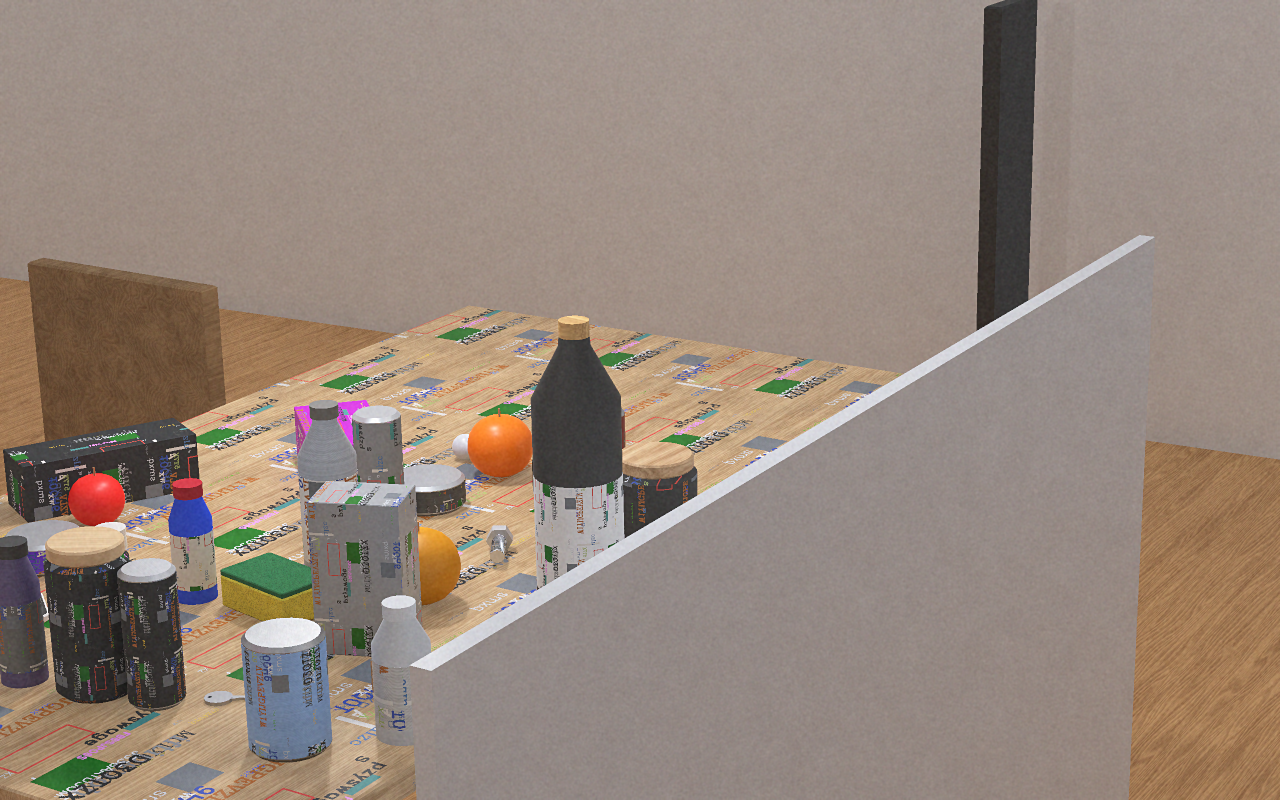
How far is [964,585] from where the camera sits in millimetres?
2621

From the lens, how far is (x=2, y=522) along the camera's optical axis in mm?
2729

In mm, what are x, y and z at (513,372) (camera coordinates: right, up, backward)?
(-168, 37, -3234)

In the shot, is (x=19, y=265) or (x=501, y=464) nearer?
(x=501, y=464)

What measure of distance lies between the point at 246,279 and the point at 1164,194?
250.5 cm

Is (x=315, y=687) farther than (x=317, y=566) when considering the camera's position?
No

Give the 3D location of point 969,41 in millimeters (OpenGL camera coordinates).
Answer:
(714, 777, -5273)

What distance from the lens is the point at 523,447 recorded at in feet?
9.229

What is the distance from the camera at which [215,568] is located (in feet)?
8.199

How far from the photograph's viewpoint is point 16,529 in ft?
8.554

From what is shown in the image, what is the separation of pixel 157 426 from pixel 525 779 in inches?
41.80

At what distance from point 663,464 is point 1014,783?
0.670m

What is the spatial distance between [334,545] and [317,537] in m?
0.018

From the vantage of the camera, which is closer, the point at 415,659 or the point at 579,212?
the point at 415,659

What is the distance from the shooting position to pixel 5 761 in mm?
2153

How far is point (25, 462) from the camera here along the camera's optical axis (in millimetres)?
2718

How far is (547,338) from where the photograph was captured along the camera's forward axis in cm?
338.4
